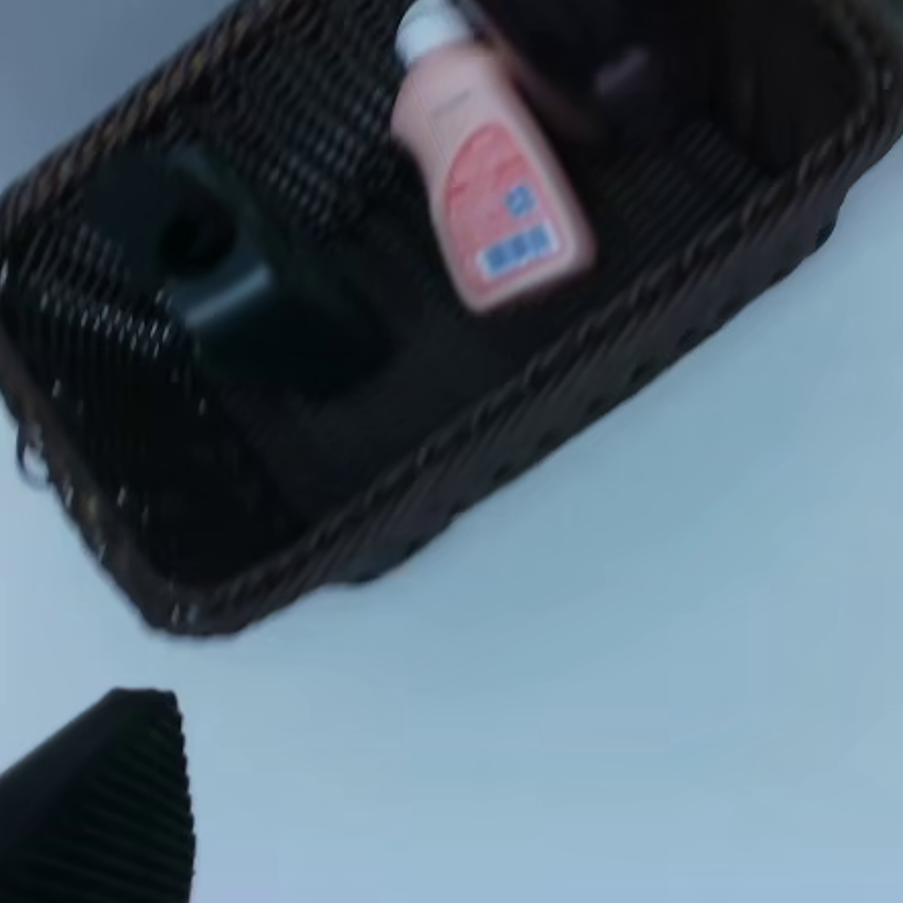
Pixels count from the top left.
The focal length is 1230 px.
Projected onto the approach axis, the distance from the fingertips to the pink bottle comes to thirty-three centimetres.
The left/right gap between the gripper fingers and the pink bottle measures two centimetres to the left.
